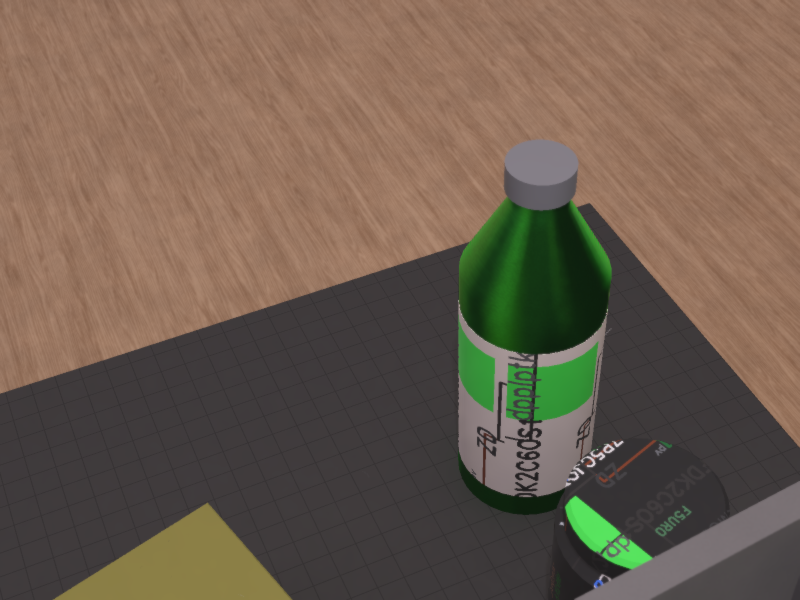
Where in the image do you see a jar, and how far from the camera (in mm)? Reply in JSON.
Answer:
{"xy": [629, 511], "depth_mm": 504}

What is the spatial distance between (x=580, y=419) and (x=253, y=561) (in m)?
0.165

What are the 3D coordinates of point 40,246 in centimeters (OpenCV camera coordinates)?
(-61.1, -9.1, 216.4)

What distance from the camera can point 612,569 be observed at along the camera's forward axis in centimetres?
49.3

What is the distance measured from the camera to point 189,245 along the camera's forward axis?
2.154 metres

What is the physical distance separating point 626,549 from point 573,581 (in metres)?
0.033

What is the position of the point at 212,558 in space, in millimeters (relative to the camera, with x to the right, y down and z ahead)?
(-81, 111, 547)

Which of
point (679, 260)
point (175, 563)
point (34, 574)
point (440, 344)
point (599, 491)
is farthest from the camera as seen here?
point (679, 260)

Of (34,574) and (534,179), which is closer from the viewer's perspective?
(534,179)

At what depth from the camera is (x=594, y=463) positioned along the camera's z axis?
521mm

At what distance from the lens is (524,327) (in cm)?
54.0

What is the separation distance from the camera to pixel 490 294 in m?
0.542

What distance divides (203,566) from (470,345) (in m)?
0.151

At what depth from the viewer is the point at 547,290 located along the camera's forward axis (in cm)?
53.3

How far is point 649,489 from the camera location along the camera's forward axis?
20.13 inches

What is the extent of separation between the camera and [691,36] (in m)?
2.554

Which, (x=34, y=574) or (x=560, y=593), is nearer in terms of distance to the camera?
(x=560, y=593)

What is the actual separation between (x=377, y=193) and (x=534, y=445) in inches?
65.51
